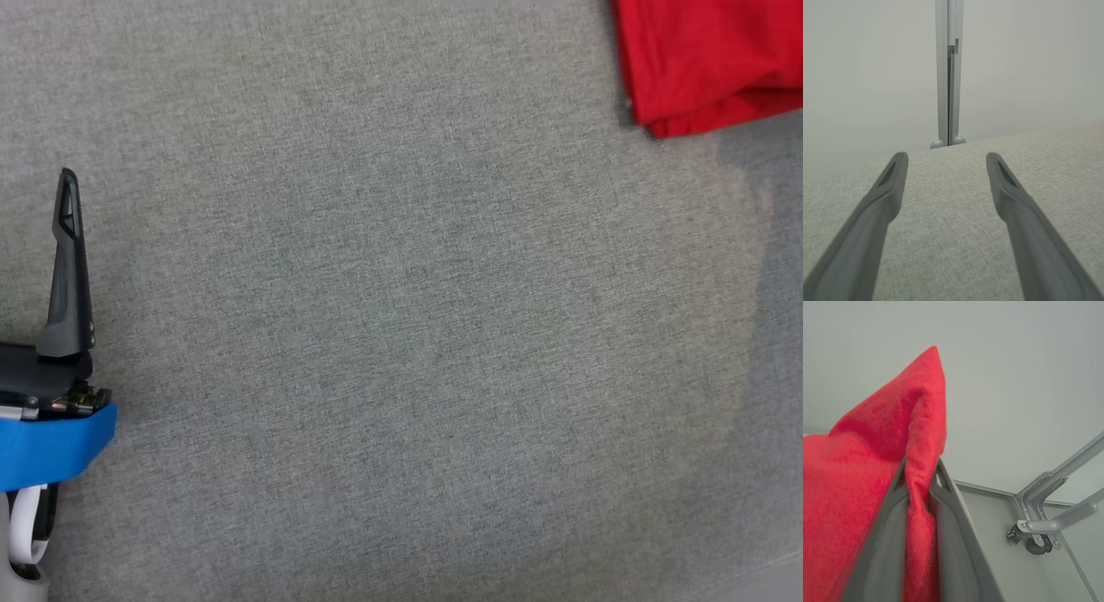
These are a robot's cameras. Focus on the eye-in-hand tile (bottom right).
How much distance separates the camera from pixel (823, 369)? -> 397 millimetres
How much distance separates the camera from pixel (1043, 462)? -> 868 millimetres
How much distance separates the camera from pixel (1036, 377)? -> 558 millimetres
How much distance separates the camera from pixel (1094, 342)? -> 522 millimetres
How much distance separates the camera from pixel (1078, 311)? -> 462 millimetres
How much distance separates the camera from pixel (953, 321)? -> 407 millimetres
